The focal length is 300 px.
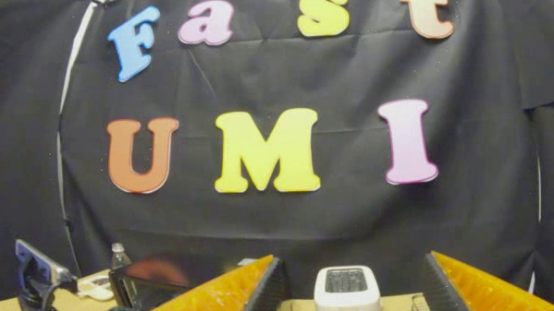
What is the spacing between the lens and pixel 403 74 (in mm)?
912

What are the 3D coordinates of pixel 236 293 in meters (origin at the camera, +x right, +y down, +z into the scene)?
(-0.021, 0.067, 0.117)

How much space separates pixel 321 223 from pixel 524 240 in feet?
2.426

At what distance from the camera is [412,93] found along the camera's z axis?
89.2cm

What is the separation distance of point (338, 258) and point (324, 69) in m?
0.723

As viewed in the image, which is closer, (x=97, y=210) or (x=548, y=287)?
(x=548, y=287)

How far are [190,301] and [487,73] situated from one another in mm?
1119

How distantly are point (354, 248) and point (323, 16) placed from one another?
939mm

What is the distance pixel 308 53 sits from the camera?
985mm

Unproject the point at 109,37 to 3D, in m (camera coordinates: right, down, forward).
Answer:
(-0.765, -0.553, 1.057)

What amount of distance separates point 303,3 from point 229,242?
1017 mm

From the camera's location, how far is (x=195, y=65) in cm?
106.2

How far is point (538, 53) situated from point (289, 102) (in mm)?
894

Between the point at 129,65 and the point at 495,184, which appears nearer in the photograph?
the point at 495,184

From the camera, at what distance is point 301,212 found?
0.941 metres

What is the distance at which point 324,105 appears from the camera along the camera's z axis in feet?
3.164

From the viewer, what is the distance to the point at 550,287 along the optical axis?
0.577 m

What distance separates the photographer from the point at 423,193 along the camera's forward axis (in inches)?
33.92

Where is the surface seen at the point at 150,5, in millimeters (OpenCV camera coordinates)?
(-603, -720, 1080)

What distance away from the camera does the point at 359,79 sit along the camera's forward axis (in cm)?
93.5
